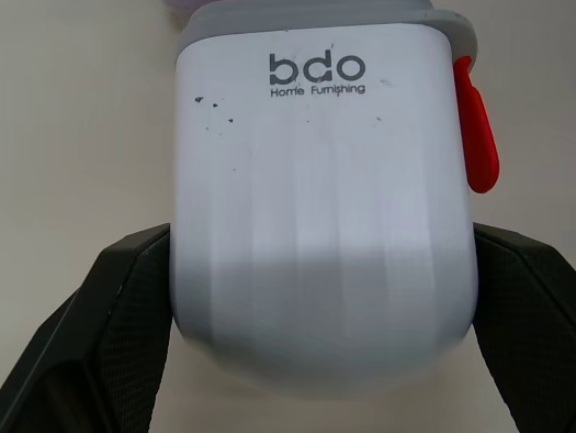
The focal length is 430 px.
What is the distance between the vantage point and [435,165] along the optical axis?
3.24 inches

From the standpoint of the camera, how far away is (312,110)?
84 mm

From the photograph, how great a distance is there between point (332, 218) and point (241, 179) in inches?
0.74

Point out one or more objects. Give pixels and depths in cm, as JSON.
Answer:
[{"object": "red latch", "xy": [476, 135], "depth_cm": 9.8}, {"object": "case", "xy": [323, 190], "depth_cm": 8.1}]

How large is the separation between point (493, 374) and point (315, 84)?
6.6 centimetres

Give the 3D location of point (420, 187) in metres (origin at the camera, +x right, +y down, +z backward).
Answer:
(0.025, -0.005, -0.080)

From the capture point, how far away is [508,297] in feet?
0.250

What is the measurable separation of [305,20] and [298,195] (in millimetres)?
38

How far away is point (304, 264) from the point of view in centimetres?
7.7

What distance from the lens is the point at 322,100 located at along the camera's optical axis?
0.085 m

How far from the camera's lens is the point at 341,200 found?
8.0 centimetres

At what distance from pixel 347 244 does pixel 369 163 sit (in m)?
0.016

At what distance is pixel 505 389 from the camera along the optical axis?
0.079 m

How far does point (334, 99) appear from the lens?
0.277 ft

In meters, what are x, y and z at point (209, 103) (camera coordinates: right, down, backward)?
(-0.016, -0.023, -0.087)

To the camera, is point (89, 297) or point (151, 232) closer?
point (89, 297)
